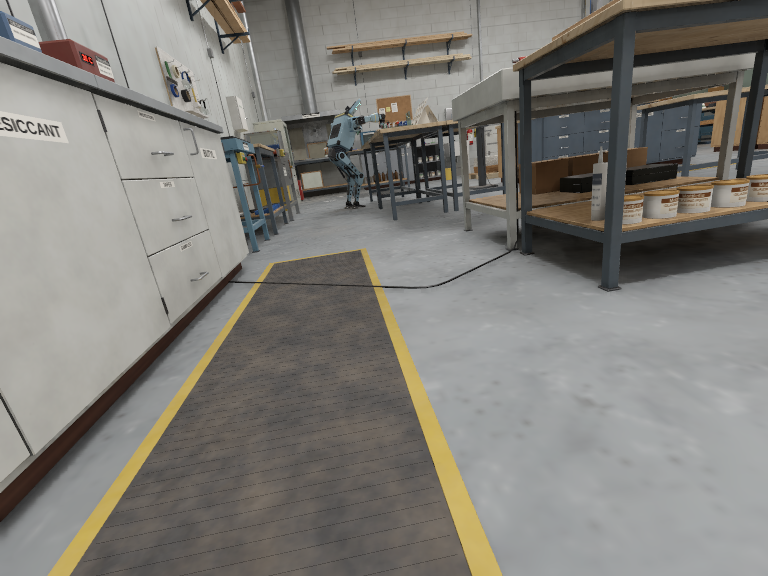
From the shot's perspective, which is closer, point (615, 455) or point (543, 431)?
point (615, 455)

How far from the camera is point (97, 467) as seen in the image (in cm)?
81.2

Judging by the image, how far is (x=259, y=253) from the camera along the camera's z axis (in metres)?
3.007

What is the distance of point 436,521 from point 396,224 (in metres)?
3.070

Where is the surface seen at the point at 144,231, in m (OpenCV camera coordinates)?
(-0.804, -0.190, 1.247)

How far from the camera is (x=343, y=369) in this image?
1.062m

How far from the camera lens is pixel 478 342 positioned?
111.9 cm

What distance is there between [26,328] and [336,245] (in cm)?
221.7

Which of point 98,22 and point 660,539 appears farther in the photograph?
point 98,22

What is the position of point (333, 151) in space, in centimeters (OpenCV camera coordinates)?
(-69.8, -188.7, 513.1)

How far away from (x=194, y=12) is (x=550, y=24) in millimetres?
8839

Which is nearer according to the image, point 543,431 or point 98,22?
point 543,431

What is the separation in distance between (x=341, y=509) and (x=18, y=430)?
0.630 metres

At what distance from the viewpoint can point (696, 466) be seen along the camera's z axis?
618mm

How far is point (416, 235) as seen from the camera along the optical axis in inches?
112.25

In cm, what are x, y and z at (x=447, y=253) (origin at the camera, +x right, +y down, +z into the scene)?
(37.6, -20.4, 219.5)

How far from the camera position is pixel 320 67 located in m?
9.052

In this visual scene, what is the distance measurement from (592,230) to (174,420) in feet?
4.896

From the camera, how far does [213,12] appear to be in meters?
4.935

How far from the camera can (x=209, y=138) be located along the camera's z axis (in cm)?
209.0

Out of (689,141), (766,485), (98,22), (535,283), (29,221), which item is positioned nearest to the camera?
(766,485)

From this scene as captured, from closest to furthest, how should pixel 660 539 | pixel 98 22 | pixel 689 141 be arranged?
pixel 660 539 → pixel 98 22 → pixel 689 141

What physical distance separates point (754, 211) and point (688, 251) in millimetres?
336
